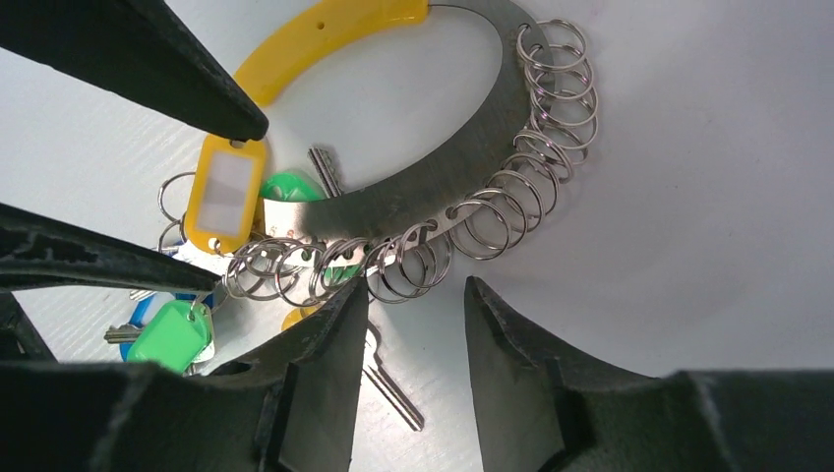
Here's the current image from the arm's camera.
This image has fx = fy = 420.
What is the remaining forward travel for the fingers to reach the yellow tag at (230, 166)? Approximately 3.5 cm.
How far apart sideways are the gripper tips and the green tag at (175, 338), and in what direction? 9.0 cm left.
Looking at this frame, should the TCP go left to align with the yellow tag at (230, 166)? Yes.
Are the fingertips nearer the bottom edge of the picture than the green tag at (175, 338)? No.
